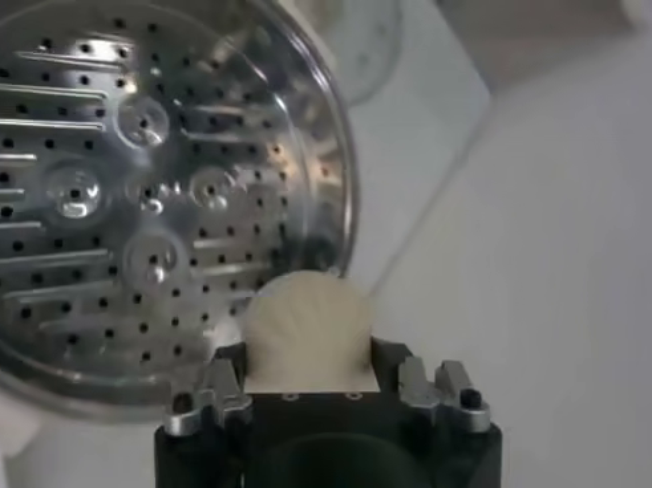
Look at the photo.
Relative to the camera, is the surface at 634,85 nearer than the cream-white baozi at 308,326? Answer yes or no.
no
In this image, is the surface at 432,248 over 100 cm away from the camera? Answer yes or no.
no
